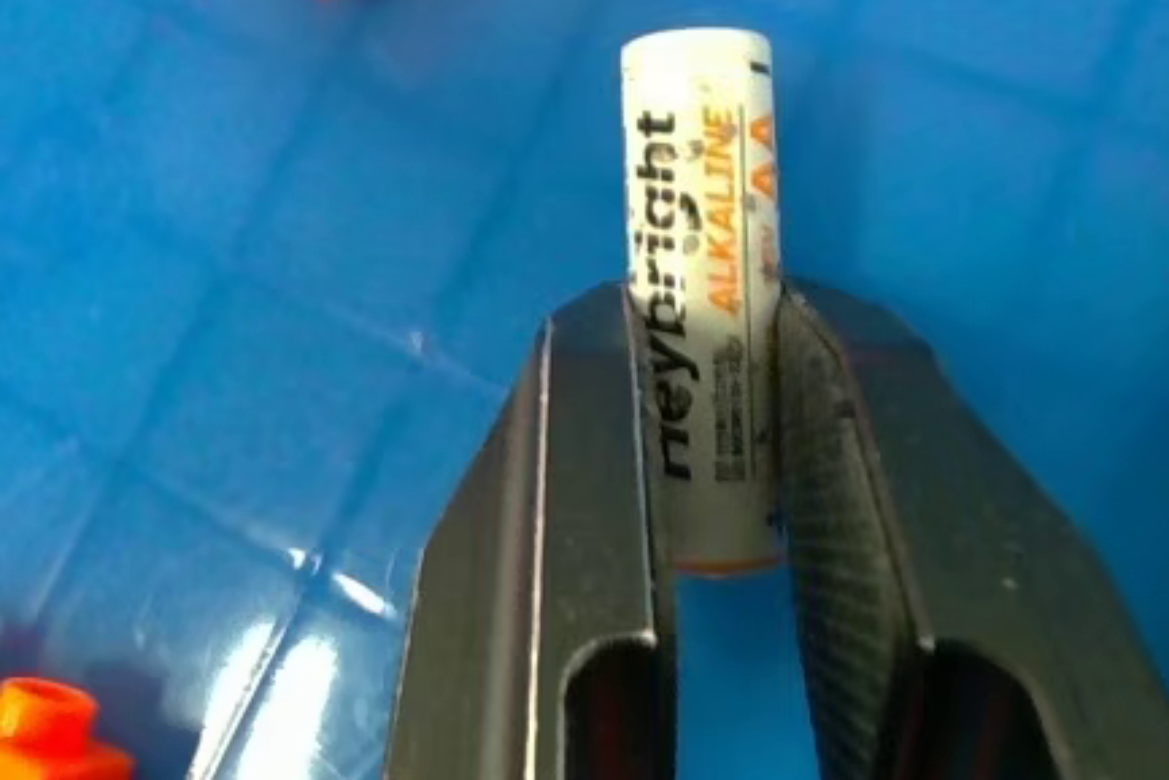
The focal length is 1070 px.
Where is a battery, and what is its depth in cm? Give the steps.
Location: (697, 85)
Edge pixels: (696, 27), (716, 572)
Apparent size = sqrt((716 - 696)^2 + (572 - 27)^2) = 545 px
Actual size ≈ 4.8 cm
Depth = focal length * actual size / apparent size = 1070 * 4.8 / 545 = 9.4 cm
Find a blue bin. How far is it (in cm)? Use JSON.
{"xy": [128, 273], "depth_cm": 13.0}
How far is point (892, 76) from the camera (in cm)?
11.5
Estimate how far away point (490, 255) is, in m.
0.120
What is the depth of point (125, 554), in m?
0.120
